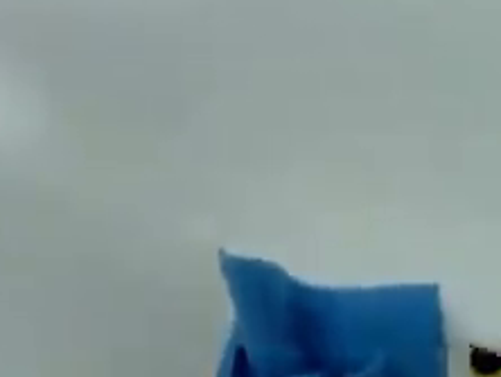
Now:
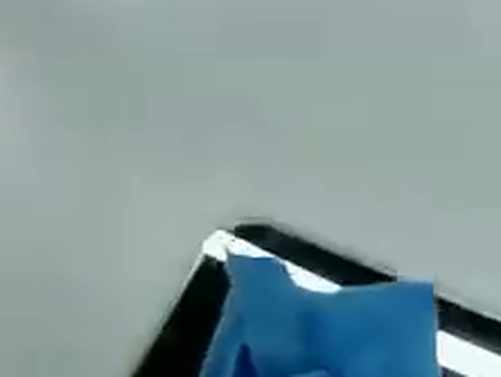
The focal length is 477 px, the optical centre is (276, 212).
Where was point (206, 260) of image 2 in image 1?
hidden
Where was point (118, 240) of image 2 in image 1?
[166, 308]
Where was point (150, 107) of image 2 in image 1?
[174, 148]
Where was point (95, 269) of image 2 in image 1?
[148, 342]
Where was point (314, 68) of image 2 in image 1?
[351, 80]
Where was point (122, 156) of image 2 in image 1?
[154, 211]
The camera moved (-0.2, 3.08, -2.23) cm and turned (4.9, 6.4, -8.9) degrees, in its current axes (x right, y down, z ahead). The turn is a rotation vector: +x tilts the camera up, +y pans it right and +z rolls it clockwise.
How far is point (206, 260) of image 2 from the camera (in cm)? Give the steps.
Match in image 1: hidden, so can't triangulate
Depth by eye ≈ 16.6 cm
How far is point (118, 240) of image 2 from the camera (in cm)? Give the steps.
Match in image 1: (166, 308)
Lens distortion: too large to triangulate
Depth by eye ≈ 18.5 cm
